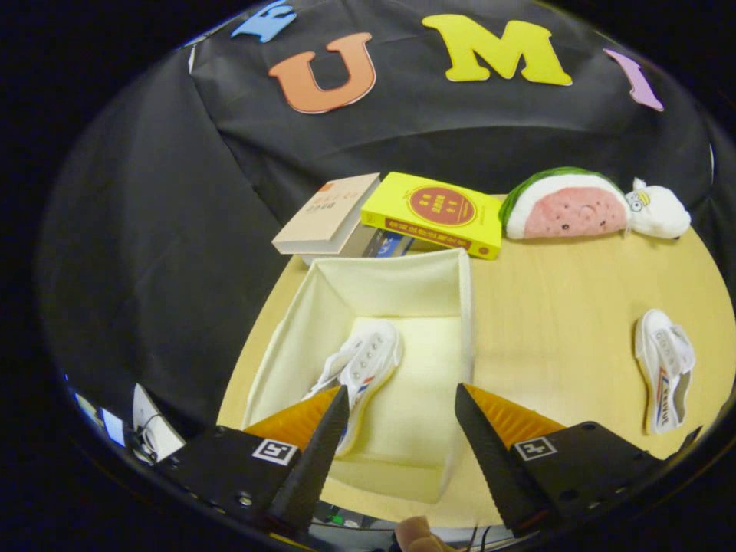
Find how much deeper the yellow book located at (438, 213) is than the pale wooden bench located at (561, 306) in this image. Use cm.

14.5 centimetres behind.

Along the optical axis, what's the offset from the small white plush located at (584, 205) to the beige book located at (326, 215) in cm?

Around 20.3 centimetres deeper.

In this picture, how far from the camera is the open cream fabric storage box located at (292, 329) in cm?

Roughly 27.7 centimetres.

